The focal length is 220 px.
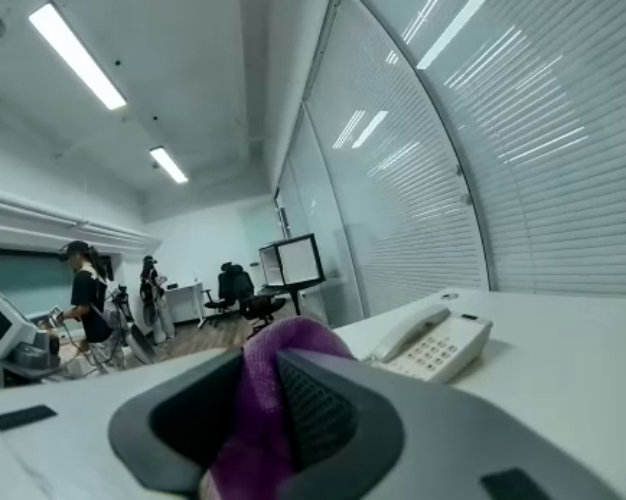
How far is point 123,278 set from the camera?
2.962 metres

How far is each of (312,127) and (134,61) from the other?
2099 millimetres

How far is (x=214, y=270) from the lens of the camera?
4256 mm

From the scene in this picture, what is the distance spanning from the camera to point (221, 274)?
3.548 m

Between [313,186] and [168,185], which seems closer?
[313,186]

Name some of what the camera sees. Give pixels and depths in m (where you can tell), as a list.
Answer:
- cloth (263,432)
- telephone (433,345): 0.413 m

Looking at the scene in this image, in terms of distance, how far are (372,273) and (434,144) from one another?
92.4 centimetres

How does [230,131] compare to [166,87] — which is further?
[230,131]

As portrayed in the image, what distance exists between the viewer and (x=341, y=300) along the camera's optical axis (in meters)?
2.230

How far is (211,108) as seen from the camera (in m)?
2.655

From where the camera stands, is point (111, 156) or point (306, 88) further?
point (111, 156)

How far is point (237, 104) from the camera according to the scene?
270.9cm

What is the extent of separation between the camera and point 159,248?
13.035 feet

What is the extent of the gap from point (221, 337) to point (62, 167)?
349.5 centimetres

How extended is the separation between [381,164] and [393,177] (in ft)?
0.356

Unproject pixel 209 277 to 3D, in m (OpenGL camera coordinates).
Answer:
(-2.143, -0.603, -4.219)

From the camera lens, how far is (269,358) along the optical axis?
9.8 centimetres

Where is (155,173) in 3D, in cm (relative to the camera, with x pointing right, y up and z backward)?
(-307.4, 154.7, -343.2)
